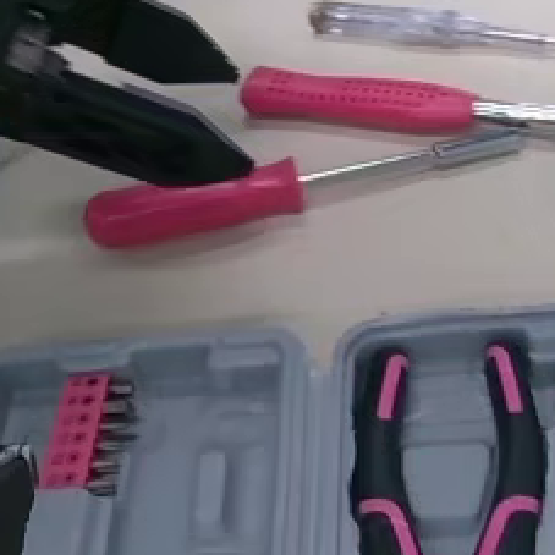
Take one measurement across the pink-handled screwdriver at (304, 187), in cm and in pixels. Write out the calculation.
Real size ≈ 17.9 cm
Edge pixels: (86, 224), (513, 152)
Size in the image = √((513 − 86)² + (224 − 152)²) = 433 px
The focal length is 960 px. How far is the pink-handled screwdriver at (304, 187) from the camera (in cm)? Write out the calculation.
Depth = focal length × real size / size in the image = 960 × 17.9 / 433 = 39.7 cm
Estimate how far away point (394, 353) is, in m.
0.320
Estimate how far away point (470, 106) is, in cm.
39.1
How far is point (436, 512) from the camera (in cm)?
29.2
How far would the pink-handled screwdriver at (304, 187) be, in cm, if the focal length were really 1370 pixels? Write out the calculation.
Depth = focal length × real size / size in the image = 1370 × 17.9 / 433 = 56.6 cm
